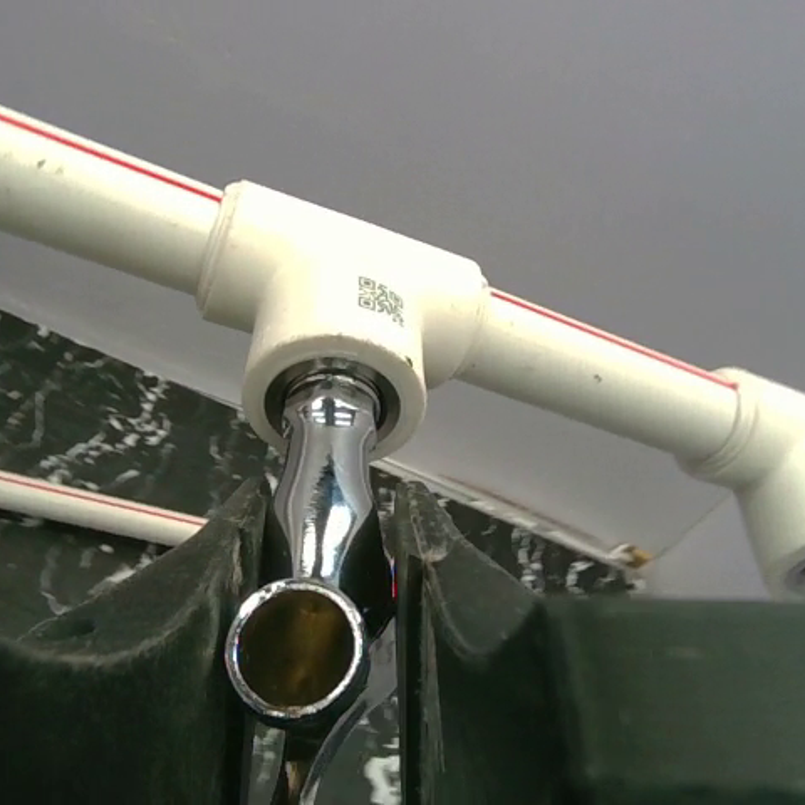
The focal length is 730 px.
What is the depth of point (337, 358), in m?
0.14
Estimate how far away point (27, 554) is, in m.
0.50
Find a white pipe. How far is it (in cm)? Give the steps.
Pixel: (545, 359)
Opposite edges: (587, 423), (620, 339)
Size in pixels = √((620 - 587)² + (423 - 339)²) = 90 px
Physical size ≈ 2.3 cm
Distance = focal length × physical size / size in pixels = 730 × 2.3 / 90 = 18.7 cm
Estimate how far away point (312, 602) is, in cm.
10.1
